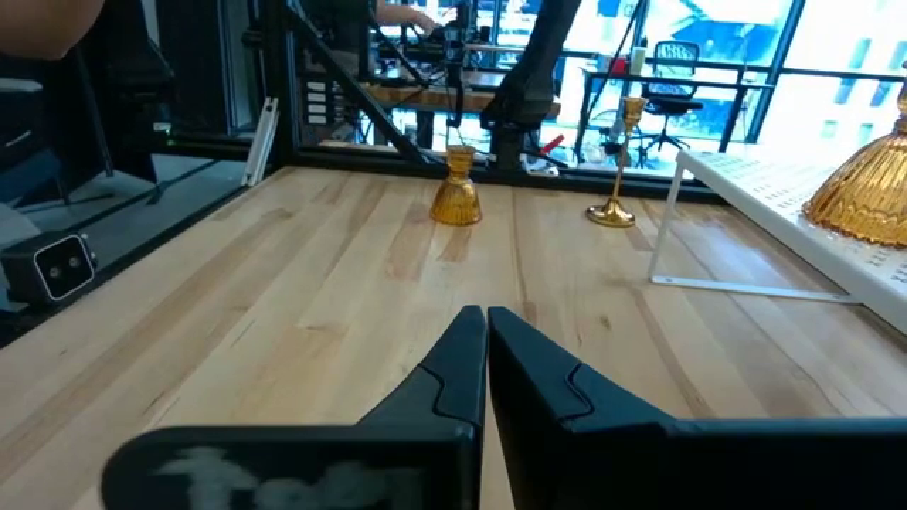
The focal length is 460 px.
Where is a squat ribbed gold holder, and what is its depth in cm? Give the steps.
Pixel: (455, 207)
Opposite edges: (455, 146), (455, 224)
Apparent size = 224 - 146 = 78 px
Actual size: about 9.7 cm
Distance = focal length * actual size / apparent size = 460 * 9.7 / 78 = 57.2 cm
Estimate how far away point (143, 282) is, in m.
0.415
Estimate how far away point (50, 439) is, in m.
0.262
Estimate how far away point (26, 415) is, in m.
0.276
